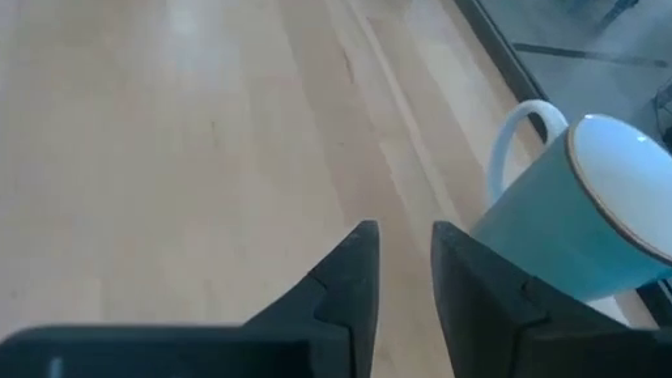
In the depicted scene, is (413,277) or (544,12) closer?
(413,277)

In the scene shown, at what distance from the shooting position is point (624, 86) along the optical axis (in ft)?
8.047

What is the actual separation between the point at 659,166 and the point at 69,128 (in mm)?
343

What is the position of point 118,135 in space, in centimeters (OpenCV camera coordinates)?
(-13.2, -3.3, 26.6)

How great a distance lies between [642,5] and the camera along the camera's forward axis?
10.272 feet

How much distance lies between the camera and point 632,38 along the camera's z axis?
2.850 meters

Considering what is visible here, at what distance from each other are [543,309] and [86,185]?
0.247m

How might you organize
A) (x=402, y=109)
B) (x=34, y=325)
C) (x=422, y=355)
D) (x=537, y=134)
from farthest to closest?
(x=537, y=134)
(x=402, y=109)
(x=422, y=355)
(x=34, y=325)

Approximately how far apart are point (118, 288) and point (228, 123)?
0.128 m

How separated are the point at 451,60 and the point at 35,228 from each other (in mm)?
384

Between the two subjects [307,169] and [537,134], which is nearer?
[307,169]

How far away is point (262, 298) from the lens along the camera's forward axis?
9.45 inches

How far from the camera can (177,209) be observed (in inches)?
9.91

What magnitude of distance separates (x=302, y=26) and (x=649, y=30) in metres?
3.637

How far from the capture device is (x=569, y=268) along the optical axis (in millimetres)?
226

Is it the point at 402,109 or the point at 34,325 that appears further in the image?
the point at 402,109

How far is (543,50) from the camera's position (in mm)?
2338

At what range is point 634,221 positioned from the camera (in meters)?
0.196

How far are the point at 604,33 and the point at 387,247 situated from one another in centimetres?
330.6

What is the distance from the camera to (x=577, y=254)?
21.8 cm

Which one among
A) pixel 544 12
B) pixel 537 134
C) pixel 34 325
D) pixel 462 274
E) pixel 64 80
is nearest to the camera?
pixel 462 274

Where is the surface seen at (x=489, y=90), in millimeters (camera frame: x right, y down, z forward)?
(162, -103, 435)

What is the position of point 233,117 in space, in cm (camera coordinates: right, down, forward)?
(-7.2, -5.1, 30.3)
